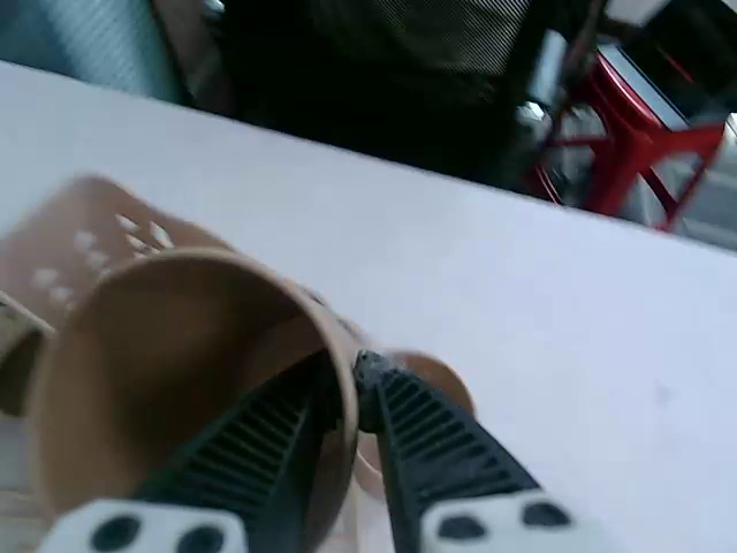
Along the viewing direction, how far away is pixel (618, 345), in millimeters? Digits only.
414

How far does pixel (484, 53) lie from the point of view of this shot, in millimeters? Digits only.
701

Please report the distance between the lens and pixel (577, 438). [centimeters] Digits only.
36.9

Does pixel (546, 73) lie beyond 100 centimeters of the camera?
No.

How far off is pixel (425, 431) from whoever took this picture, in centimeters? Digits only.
10.1

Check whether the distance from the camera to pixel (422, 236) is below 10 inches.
No.

